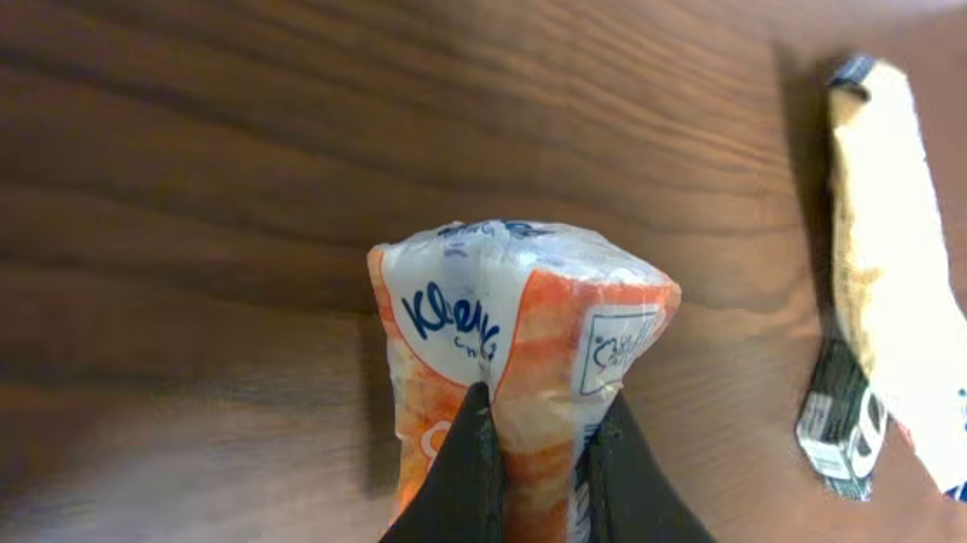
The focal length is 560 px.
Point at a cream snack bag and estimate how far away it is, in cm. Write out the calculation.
Location: (903, 320)
Opposite edges: (836, 79), (959, 483)
Size in the image = √((959 − 836)² + (483 − 79)²) = 422 px
Real size ≈ 21.3 cm
Distance = focal length × real size ÷ size in the image = 560 × 21.3 ÷ 422 = 28.3 cm
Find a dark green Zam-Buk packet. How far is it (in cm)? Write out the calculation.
Location: (841, 424)
Opposite edges: (828, 484), (855, 362)
Size in the image = √((855 − 828)² + (484 − 362)²) = 125 px
Real size ≈ 6.7 cm
Distance = focal length × real size ÷ size in the image = 560 × 6.7 ÷ 125 = 30.0 cm
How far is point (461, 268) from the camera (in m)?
0.08
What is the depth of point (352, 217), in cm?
12.3
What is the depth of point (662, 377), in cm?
20.6
